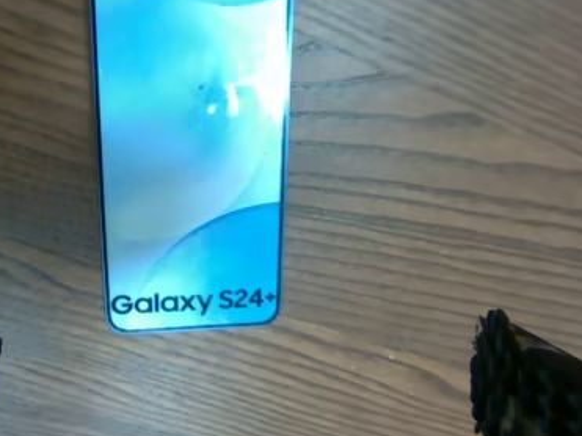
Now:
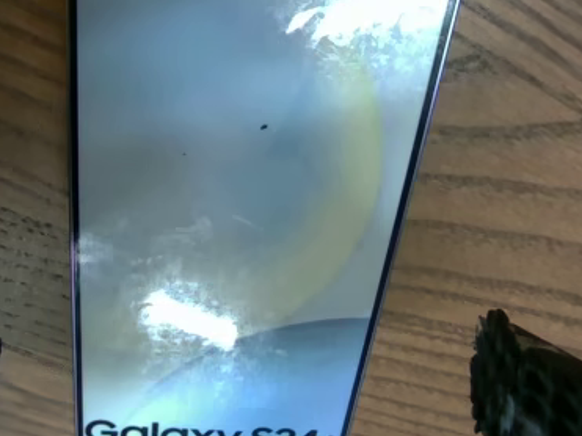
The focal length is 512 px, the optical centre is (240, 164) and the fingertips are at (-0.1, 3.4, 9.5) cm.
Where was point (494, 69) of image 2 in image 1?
[324, 48]
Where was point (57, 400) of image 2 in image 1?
[90, 292]
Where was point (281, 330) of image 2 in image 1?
[227, 216]
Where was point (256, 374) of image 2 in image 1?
[215, 250]
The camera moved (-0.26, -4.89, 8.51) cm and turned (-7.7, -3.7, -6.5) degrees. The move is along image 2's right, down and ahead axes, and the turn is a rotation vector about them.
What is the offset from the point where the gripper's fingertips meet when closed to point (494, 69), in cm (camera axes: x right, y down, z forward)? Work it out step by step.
Match in image 1: (324, 48)
Lens distortion: small
With the camera's turn undone = (324, 48) rotated by (7.7, 3.7, 6.5) degrees = (380, -16)
Disparity in x = 380 - 494 = -114 px
Pixels from centre = 380 - 240 = 140 px
Depth = (focal length * move right - pixels from centre * move ahead) / disparity = (512 * (-0.26) - 140 * 8.51) / (-114) = (-133.12 - 1191.4) / (-114) = -1324.52 / (-114) = 11.6 cm
Right of the camera = (x - centre x) * depth / focal length = (494 - 240) * 11.6 / 512 = 5.8 cm
Down from the camera = (y - centre y) * depth / focal length = (69 - 164) * 11.6 / 512 = -2.2 cm
Offset = (right, down, depth) - fingertips = (5.8, -2.2, 11.6) - (-0.1, 3.4, 9.5) = (5.9, -5.6, 2.1) cm
Would closing now pinch that exact spot? no
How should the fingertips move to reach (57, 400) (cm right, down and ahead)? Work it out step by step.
Match in image 1: (90, 292)
Lens distortion: small
With the camera's turn undone = (90, 292) rotated by (7.7, 3.7, 6.5) degrees = (119, 204)
Disparity in y = 204 - 400 = -196 px
Pixels from centre = 204 - 164 = 40 px
Depth = (focal length * move down - pixels from centre * move ahead) / disparity = (512 * (-4.89) - 40 * 8.51) / (-196) = (-2503.68 - 340.4) / (-196) = -2844.08 / (-196) = 14.5 cm
Right of the camera = (x - centre x) * depth / focal length = (57 - 240) * 14.5 / 512 = -5.2 cm
Down from the camera = (y - centre y) * depth / focal length = (400 - 164) * 14.5 / 512 = 6.7 cm
Offset = (right, down, depth) - fingertips = (-5.2, 6.7, 14.5) - (-0.1, 3.4, 9.5) = (-5.1, 3.3, 5.0) cm
Would closing now pinch that exact spot? no
